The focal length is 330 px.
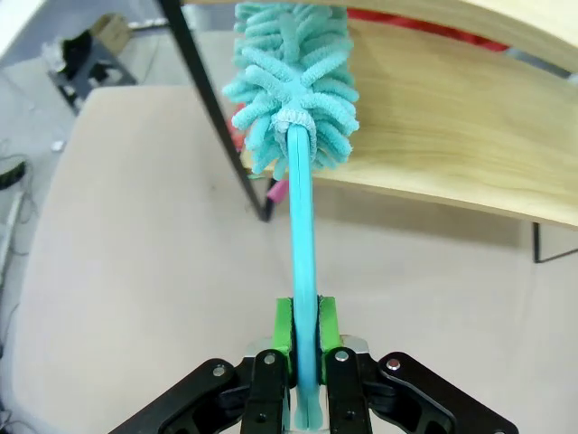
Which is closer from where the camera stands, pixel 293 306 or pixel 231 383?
pixel 231 383

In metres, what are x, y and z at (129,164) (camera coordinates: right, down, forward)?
(-0.255, -0.090, 0.459)

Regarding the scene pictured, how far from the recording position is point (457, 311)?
37.8 centimetres

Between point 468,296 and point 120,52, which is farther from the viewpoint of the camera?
point 120,52

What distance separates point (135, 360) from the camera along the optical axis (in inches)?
14.91

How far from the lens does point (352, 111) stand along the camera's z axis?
0.478 feet

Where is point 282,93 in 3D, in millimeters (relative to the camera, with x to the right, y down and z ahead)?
(-5, -56, 136)

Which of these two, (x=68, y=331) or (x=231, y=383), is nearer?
(x=231, y=383)

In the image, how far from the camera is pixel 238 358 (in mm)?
377

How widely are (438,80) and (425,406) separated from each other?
0.297 meters

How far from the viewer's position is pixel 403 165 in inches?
10.27

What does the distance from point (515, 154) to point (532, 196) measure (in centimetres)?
4.4

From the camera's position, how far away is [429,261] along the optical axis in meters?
0.398

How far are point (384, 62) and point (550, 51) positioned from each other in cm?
22.4

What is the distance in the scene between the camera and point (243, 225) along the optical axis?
42.2cm

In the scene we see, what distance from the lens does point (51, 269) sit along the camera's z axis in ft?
1.373

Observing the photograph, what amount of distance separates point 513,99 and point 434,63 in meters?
0.094
